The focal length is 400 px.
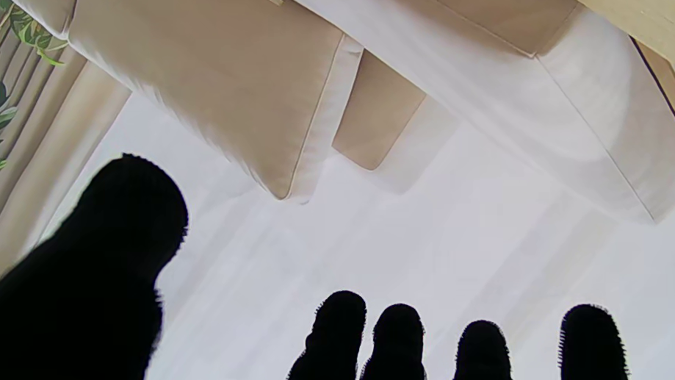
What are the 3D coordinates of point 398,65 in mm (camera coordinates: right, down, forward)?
(73, -148, 484)

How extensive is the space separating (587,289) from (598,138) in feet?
0.582

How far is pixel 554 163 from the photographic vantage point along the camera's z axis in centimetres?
47.0

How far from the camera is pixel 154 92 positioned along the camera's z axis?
53.9 centimetres

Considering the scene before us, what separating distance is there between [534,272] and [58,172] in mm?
664

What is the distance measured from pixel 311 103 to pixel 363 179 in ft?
0.380

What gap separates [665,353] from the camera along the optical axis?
422 mm

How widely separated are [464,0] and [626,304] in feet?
1.290

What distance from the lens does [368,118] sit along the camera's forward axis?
502mm

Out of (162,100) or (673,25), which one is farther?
(162,100)

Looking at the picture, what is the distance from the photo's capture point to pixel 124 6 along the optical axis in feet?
1.781

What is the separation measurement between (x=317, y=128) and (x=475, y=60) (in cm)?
20.0

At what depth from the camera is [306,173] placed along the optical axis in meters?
0.514

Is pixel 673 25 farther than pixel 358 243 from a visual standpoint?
No

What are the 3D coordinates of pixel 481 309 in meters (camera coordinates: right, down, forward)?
(0.182, 0.151, 0.494)

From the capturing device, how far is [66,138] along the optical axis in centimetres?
58.1

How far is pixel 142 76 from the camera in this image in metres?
0.542

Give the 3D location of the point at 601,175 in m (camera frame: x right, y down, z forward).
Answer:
(0.307, -0.017, 0.457)

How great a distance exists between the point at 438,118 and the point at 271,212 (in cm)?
24.9

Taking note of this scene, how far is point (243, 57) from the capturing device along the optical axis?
514 mm
